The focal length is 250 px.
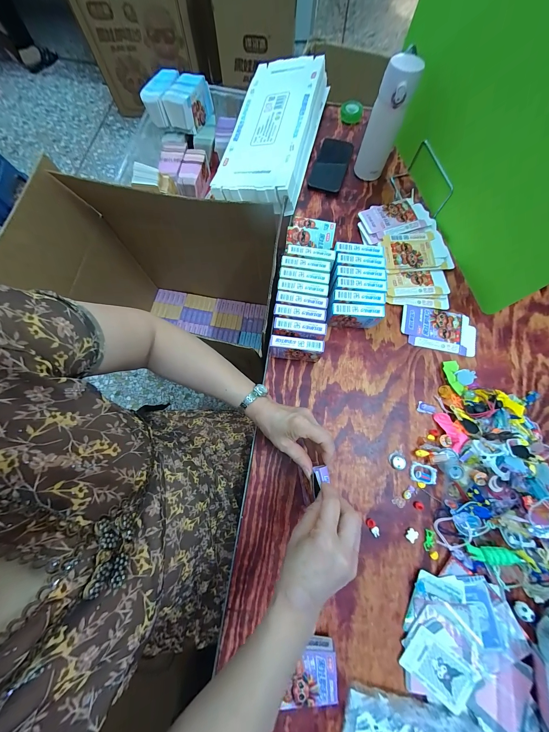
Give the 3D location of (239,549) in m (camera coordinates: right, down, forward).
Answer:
(-0.057, 0.295, 0.401)

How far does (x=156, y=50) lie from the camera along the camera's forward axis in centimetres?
121.0

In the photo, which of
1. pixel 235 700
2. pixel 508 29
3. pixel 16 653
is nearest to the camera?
pixel 16 653

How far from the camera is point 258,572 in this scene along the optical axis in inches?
15.38

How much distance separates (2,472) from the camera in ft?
0.51

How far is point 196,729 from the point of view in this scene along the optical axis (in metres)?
0.22

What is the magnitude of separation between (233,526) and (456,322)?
1.913 ft

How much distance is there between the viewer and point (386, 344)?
49.6cm

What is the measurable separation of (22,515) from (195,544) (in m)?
0.25

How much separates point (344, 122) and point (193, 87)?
1.349ft

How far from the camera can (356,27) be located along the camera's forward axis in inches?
64.65

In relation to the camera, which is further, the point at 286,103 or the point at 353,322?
the point at 286,103

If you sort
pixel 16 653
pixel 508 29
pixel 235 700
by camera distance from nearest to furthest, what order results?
pixel 16 653 → pixel 235 700 → pixel 508 29

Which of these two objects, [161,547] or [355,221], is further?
[355,221]

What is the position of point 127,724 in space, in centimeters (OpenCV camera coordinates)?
(-24.9, 60.8, 42.2)

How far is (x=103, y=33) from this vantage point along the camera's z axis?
1.20 meters

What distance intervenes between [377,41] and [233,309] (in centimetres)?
233.2

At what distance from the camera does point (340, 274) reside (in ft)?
1.51

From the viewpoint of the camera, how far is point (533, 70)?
570 mm

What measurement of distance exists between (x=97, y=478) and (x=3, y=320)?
0.453 feet

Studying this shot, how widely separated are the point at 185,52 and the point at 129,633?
77.44 inches

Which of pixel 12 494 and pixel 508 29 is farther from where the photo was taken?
pixel 508 29

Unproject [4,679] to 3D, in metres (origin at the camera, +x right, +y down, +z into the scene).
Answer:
(-0.140, 0.163, 0.130)
